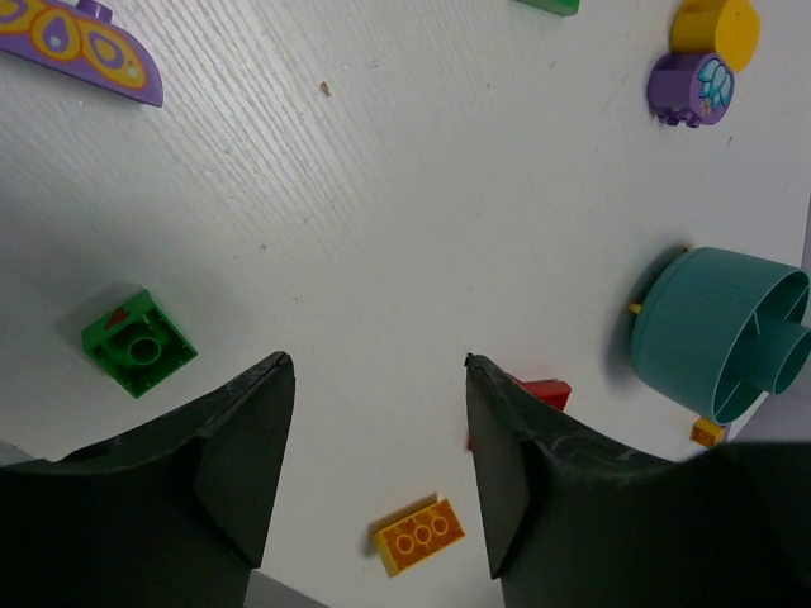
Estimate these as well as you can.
If a lamp at the camera lit two equally pale objects, which would get less light, the dark green brick seen at 133,342 or the yellow-orange lego seen at 421,535?
the yellow-orange lego
Reading the picture like a line of English text, which of the yellow-orange lego seen at 421,535 or the dark green brick seen at 133,342 would you reach last?
the yellow-orange lego
If the camera may only move in a straight line, which of the yellow-orange lego seen at 421,535 or the dark green brick seen at 133,342 is the shorter trip to bump?
the dark green brick
Approaching the yellow-orange lego seen at 421,535 to sweep it apart from the dark green brick seen at 133,342: come at it from the left or right, in camera terms?
left
